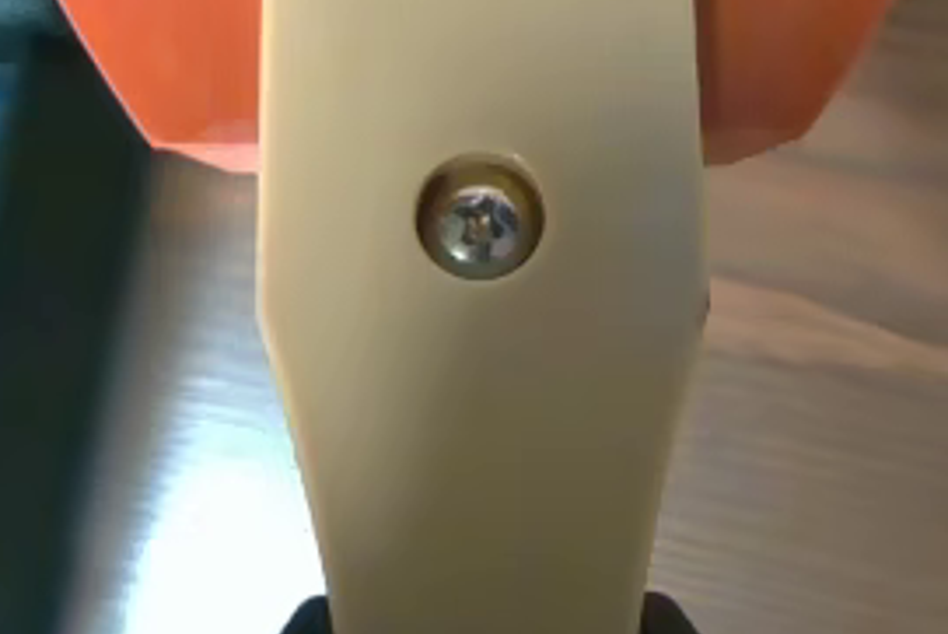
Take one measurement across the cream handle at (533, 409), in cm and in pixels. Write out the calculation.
Actual span: about 2.6 cm
Opposite edges: (288, 409), (676, 409)
Span in pixels = 676 - 288 = 388 px
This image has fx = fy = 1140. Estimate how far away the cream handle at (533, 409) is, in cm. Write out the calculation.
Distance from the camera = focal length * actual span / span in pixels = 1140 * 2.6 / 388 = 7.6 cm
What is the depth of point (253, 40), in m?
0.083
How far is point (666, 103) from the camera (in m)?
0.076
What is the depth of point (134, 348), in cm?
27.9
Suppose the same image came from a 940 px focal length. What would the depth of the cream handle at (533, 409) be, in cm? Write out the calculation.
Distance from the camera = focal length * actual span / span in pixels = 940 * 2.6 / 388 = 6.3 cm
